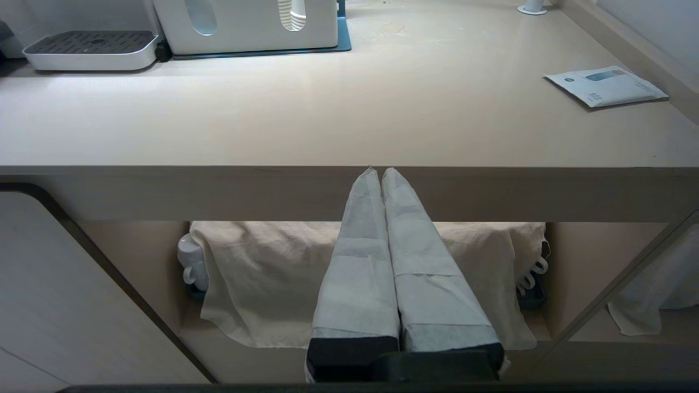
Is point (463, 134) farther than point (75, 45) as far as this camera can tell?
No

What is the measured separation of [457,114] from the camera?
1.501ft

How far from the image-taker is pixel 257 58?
57.9 centimetres

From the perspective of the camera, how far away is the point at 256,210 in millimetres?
444

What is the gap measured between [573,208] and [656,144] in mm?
112

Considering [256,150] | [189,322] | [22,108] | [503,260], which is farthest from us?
[189,322]

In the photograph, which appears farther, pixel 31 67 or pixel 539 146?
pixel 31 67

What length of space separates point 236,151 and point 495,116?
1.055 feet

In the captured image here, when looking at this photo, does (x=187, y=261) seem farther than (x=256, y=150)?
Yes

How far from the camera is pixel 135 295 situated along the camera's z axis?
619 millimetres

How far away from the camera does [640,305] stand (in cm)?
74.5

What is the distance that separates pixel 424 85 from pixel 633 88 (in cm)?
28.3

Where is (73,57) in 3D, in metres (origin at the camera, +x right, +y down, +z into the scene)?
(-0.420, -0.216, 0.540)

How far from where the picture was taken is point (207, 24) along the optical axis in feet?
1.819

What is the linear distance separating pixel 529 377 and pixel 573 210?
649mm

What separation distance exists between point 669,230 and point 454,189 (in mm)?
322

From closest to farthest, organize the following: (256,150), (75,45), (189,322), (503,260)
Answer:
(256,150), (75,45), (503,260), (189,322)

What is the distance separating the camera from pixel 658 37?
53.1cm

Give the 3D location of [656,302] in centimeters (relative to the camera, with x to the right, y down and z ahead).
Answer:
(63.4, 21.3, 73.4)

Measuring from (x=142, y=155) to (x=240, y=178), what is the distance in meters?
0.116

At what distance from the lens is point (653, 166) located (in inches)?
15.12

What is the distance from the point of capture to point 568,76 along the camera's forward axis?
1.685 feet

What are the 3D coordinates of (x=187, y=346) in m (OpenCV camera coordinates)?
(-0.368, 0.333, 0.801)
